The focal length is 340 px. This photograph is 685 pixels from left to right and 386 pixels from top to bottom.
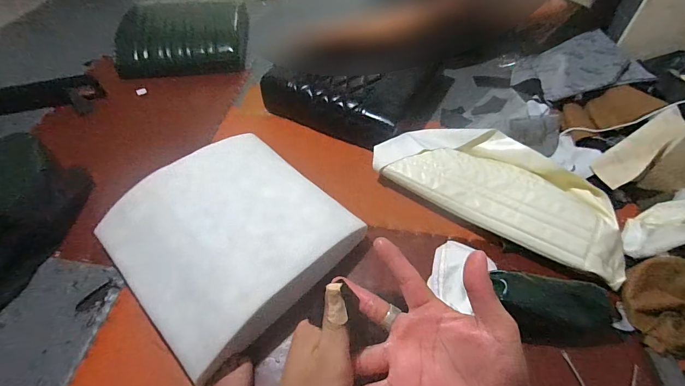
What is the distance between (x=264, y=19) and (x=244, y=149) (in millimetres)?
1144

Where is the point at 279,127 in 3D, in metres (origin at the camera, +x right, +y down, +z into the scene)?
(-0.227, -0.239, 1.255)

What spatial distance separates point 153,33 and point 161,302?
121.3cm

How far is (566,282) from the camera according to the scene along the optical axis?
78.6cm

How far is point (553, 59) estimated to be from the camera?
1.29 metres

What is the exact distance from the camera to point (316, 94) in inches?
45.68

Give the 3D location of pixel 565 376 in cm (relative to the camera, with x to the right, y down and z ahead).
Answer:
(48.5, 40.0, 75.2)

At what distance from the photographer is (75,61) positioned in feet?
5.91

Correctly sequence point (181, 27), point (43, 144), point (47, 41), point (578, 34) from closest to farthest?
point (43, 144) → point (578, 34) → point (181, 27) → point (47, 41)

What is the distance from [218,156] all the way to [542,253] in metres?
0.93

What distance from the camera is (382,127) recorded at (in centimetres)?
109.9

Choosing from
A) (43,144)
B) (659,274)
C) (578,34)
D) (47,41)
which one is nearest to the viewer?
(659,274)

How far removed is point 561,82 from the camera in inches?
47.65

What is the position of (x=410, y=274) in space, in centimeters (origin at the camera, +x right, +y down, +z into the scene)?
(6.2, 7.5, 31.6)

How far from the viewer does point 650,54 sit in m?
1.34

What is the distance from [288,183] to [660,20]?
147.4 cm

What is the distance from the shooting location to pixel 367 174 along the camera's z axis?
3.637ft

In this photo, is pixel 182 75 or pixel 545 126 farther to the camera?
pixel 182 75

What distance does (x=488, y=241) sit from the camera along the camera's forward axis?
0.94 meters

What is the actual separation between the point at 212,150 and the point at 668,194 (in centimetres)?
138.4

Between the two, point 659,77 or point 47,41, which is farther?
point 47,41

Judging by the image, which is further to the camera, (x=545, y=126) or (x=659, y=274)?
(x=545, y=126)

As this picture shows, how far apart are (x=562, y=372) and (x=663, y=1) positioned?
1344 millimetres
